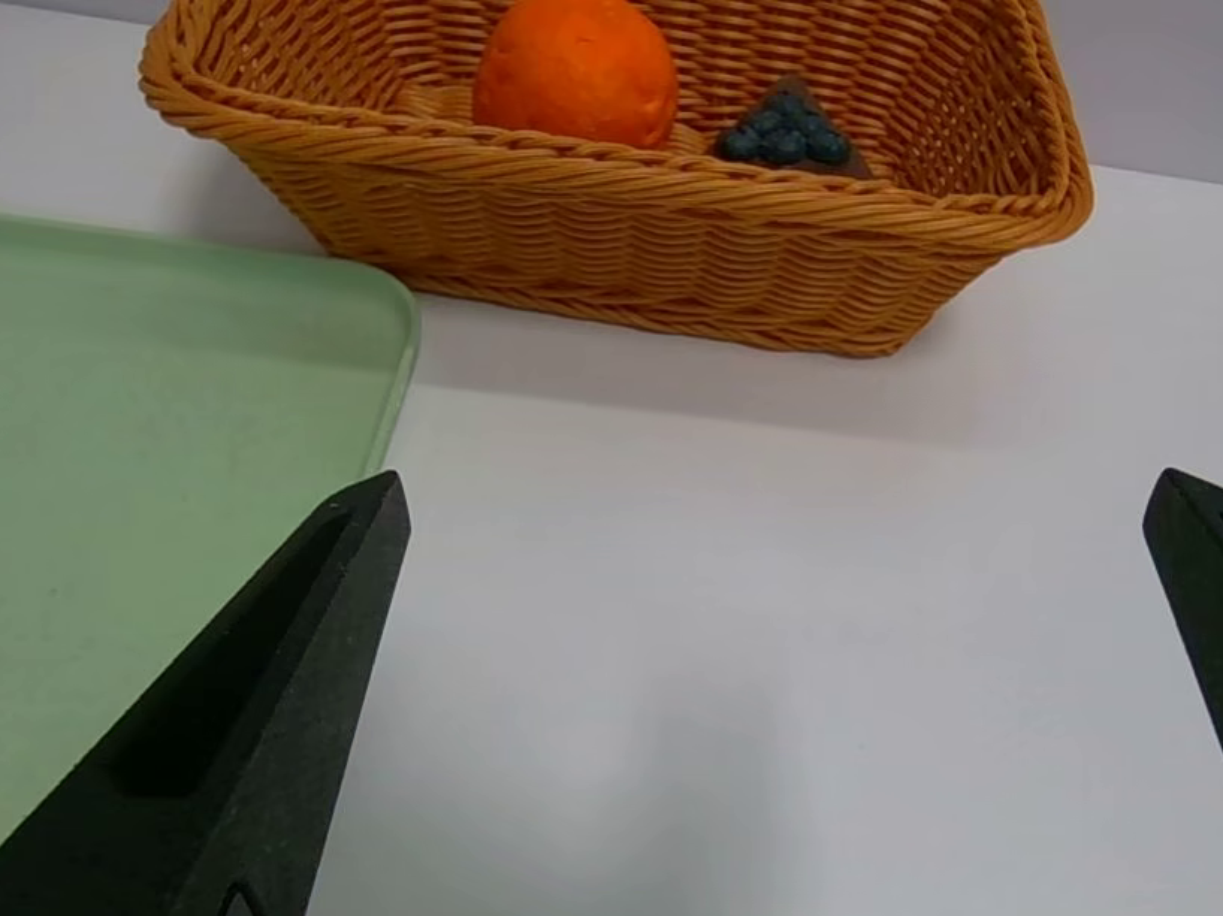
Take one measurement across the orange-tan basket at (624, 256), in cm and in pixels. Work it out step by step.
True size ≈ 26.8 cm
Opposite edges: (259, 179), (1090, 179)
Size in the image = 1090 - 259 = 831 px
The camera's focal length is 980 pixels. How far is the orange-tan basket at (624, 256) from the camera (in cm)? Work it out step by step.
Depth = focal length * true size / size in the image = 980 * 26.8 / 831 = 31.6 cm
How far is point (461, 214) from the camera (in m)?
0.318
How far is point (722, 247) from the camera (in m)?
0.320
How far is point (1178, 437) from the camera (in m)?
0.378
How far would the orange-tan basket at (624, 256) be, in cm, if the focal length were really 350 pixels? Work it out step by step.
Depth = focal length * true size / size in the image = 350 * 26.8 / 831 = 11.3 cm
